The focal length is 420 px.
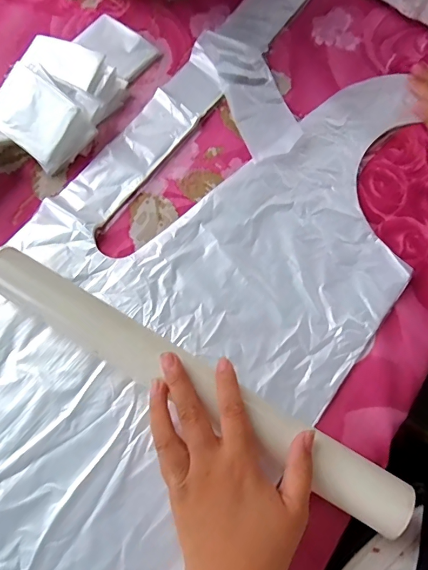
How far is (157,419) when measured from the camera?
0.287 meters

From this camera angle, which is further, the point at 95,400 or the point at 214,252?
the point at 214,252

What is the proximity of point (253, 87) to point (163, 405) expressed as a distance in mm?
341

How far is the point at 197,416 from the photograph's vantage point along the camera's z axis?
11.15 inches

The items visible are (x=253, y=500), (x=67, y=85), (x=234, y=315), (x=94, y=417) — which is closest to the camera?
(x=253, y=500)

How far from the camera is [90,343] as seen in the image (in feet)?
1.073

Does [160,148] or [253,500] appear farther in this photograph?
[160,148]

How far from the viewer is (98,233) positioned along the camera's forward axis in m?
0.384

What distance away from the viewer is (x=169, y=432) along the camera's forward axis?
0.926 ft

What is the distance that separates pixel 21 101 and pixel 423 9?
44.4 centimetres

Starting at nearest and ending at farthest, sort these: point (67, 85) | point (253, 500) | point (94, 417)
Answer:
point (253, 500)
point (94, 417)
point (67, 85)

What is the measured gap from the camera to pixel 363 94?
44.6cm

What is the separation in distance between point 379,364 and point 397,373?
18 mm

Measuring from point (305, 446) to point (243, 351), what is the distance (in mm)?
96

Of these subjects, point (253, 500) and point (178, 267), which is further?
point (178, 267)

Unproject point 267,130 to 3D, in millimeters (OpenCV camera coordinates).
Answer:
(54, -157, 426)

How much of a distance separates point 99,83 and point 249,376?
0.318 m

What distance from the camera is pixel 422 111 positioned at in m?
0.432

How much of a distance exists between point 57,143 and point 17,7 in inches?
8.62

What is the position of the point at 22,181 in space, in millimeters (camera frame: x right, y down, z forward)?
(-185, -100, 404)

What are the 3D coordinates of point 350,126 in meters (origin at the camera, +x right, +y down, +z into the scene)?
(0.142, -0.166, 0.434)

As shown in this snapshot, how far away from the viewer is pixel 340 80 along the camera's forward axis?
0.460 metres

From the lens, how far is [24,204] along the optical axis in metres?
0.394
